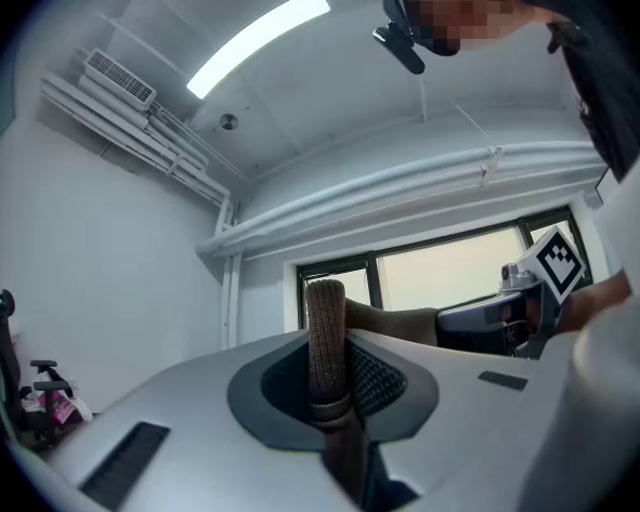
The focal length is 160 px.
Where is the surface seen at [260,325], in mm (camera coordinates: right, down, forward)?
(-722, 838, 1846)

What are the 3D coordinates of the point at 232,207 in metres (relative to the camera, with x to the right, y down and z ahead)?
(-1.329, -0.727, 2.258)

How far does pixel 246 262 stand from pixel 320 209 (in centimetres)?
145.8

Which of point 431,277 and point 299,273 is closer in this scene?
point 431,277

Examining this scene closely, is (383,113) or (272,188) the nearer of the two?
(383,113)

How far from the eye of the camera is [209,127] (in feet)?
5.183

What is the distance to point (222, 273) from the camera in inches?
89.66

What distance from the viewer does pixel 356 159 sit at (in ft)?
5.461

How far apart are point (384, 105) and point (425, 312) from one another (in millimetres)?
2341

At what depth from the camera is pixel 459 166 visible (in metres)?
0.762

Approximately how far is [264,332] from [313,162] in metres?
2.206

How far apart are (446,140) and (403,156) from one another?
0.539 meters

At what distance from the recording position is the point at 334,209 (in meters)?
1.313

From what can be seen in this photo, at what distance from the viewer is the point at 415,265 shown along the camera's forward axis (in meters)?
1.525

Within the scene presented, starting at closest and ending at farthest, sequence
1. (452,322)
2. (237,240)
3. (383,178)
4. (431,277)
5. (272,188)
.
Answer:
1. (452,322)
2. (383,178)
3. (431,277)
4. (237,240)
5. (272,188)

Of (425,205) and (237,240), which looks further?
(237,240)

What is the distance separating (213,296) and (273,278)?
100.5cm

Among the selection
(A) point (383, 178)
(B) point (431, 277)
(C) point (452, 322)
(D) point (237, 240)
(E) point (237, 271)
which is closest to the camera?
(C) point (452, 322)

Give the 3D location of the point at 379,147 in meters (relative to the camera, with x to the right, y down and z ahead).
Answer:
(0.665, -1.229, 1.567)

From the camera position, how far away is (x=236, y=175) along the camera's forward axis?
2.401m

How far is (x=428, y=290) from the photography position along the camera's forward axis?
1409mm

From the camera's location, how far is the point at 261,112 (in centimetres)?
152.9

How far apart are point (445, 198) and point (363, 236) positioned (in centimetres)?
84.0
